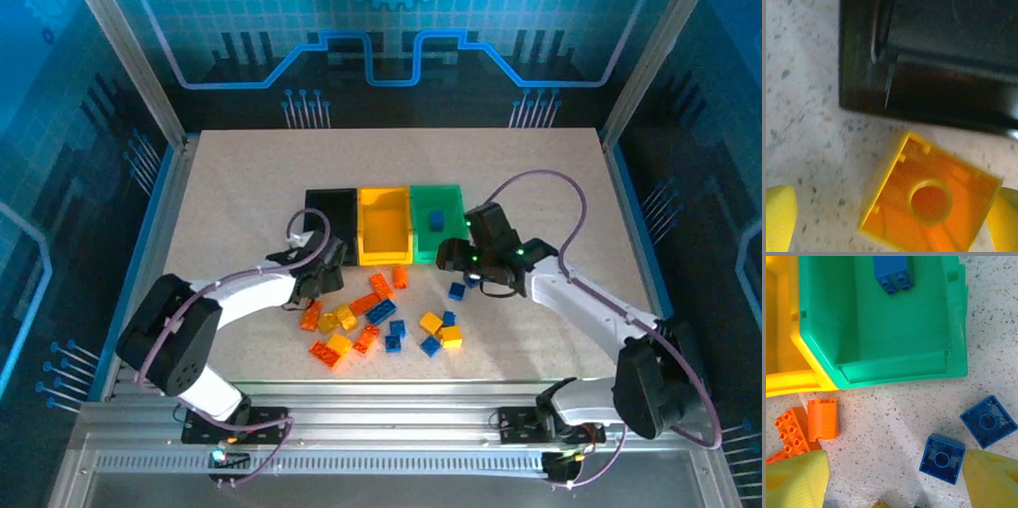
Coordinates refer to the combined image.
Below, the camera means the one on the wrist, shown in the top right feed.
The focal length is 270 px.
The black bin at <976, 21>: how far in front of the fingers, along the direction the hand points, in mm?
56
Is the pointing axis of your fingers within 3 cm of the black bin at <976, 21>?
no
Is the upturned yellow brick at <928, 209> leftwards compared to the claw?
no
